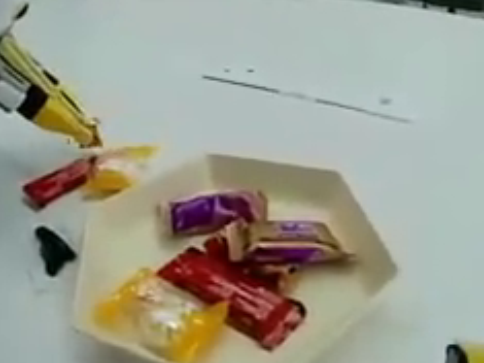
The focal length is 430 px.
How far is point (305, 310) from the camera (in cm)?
25.2
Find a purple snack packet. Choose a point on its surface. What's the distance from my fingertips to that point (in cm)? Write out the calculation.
Where the fingertips would meet: at (231, 336), depth ≈ 12.8 cm
Purple snack packet: at (198, 215), depth ≈ 31.9 cm
Ahead = object depth − fingertip depth = 31.9 − 12.8 = 19.1 cm
Right of the fingertips ≈ -0.8 cm
Down from the fingertips ≈ -1.4 cm
Straight-line distance = √(ahead² + right² + down²) = √(19.1² + (-0.8)² + (-1.4)²) = 19.2 cm
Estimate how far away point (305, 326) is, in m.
0.244
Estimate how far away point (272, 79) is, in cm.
58.5
